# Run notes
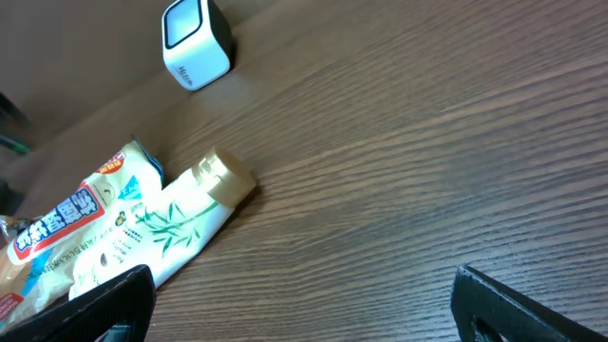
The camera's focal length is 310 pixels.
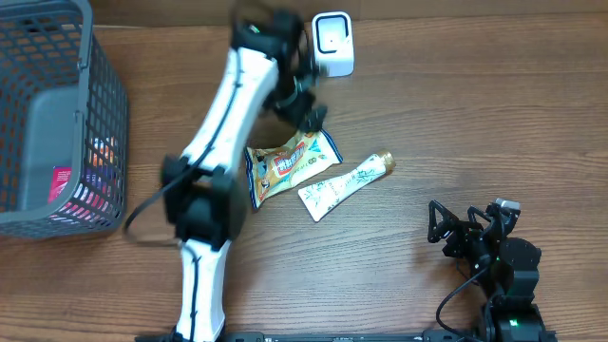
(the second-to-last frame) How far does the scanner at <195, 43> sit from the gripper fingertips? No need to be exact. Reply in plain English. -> The Euclidean distance from the gripper fingertips to the scanner at <195, 43> is 16 in.
